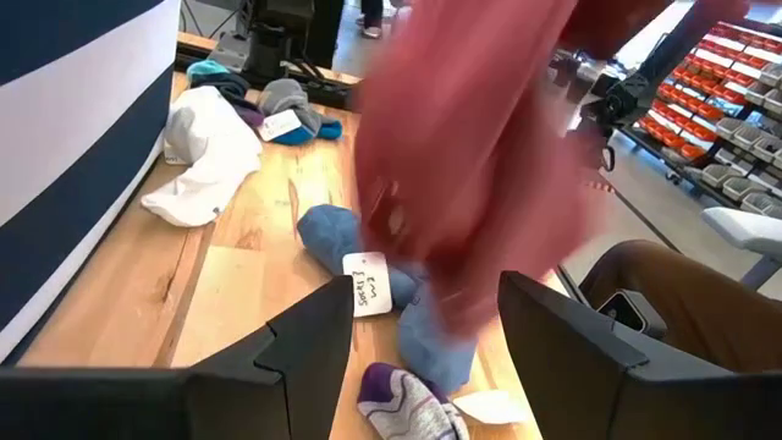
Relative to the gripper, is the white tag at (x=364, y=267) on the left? Yep
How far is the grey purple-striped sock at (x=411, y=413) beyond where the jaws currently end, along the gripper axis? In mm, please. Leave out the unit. 83
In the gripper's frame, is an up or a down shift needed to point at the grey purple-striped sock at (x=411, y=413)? down
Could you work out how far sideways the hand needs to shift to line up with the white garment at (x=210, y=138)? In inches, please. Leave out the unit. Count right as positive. -7.5
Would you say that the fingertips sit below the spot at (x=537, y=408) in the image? Nope
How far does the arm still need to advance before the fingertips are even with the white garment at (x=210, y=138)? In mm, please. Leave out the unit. 290
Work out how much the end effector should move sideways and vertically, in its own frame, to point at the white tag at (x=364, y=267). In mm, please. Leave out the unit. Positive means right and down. -35, 86
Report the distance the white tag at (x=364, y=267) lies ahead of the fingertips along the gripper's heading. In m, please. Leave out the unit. 0.192
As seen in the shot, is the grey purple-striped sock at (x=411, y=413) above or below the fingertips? Below
